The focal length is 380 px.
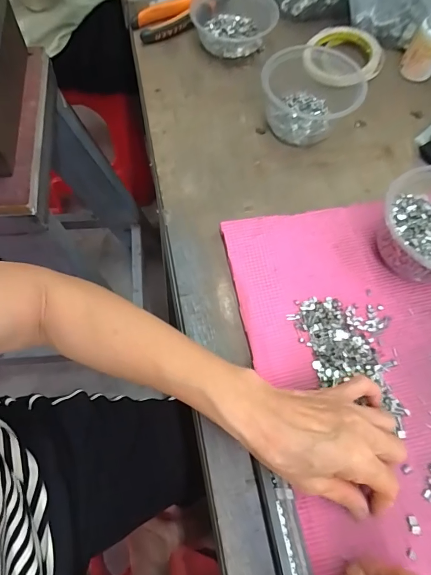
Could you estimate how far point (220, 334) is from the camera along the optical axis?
1.240 ft

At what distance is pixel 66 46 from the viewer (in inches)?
28.08

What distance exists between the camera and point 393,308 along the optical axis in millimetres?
394

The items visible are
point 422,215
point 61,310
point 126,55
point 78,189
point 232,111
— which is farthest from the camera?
point 78,189

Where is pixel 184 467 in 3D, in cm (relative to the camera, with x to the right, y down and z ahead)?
(-4.5, 25.6, 52.5)

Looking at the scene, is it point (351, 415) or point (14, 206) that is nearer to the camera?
point (351, 415)

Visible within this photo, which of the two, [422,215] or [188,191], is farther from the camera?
[188,191]

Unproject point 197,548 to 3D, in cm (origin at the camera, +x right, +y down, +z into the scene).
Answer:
(-4.3, 59.7, 84.4)

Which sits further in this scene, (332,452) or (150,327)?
(150,327)

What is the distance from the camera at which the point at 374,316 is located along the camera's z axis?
1.268 ft

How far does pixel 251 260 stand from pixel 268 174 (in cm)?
12.6

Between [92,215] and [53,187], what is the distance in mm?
230

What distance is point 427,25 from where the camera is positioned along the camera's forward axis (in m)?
0.50

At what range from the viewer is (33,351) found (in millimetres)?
853

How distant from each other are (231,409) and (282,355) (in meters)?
0.10

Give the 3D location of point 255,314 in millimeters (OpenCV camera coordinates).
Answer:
(38, 27, 379)

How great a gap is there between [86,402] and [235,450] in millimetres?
275

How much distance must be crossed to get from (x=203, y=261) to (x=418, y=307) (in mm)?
220

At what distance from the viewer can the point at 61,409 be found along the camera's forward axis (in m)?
0.49

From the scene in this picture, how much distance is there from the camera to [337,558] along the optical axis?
297 mm

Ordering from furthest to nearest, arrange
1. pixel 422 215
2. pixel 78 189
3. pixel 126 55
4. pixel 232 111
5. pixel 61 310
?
pixel 78 189, pixel 126 55, pixel 232 111, pixel 422 215, pixel 61 310

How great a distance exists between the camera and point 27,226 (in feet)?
1.64

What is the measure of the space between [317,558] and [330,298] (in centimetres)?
22.4
